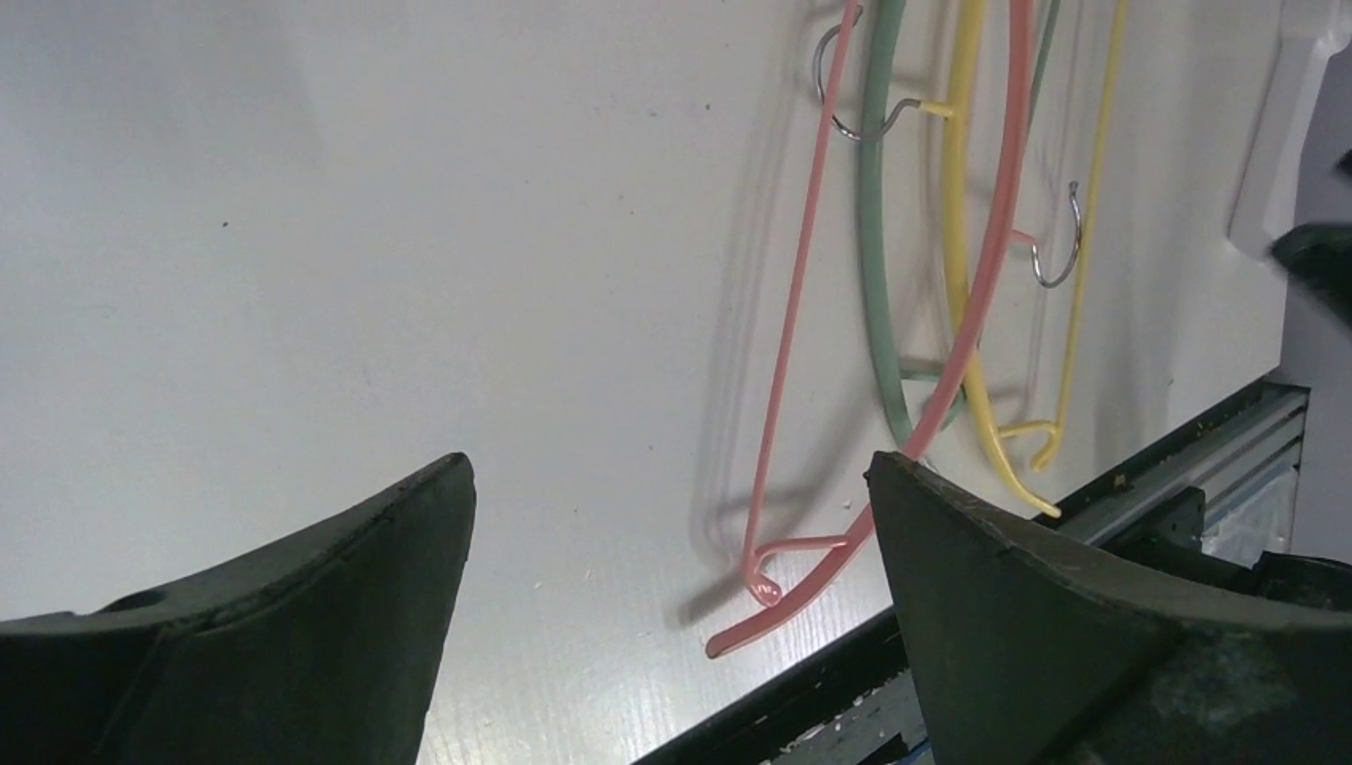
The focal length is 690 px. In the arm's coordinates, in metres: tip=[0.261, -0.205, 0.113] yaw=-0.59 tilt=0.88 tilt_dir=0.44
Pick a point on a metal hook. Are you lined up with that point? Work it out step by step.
Metal hook: pixel (856, 136)
Where the gripper would land, going straight down: (514, 395)
Error right in the picture ~ 0.156 m
Error up in the picture ~ 0.100 m
Picture right, in the arm's axes = (cos(yaw), sin(yaw)) = (cos(-0.59), sin(-0.59)) = (0.831, -0.556)
Picture up, in the arm's axes = (-sin(yaw), cos(yaw)) = (0.556, 0.831)
Move = error right * picture right + error up * picture up = 0.156 * (0.831, -0.556) + 0.100 * (0.556, 0.831) = (0.185, -0.004) m
Target = tip + move = (0.261, -0.205) + (0.185, -0.004) = (0.446, -0.209) m
Distance to move = sqrt(0.185**2 + (-0.004)**2) = 0.185 m
Lined up (within 0.02 m)? 0.185 >= 0.02, so no
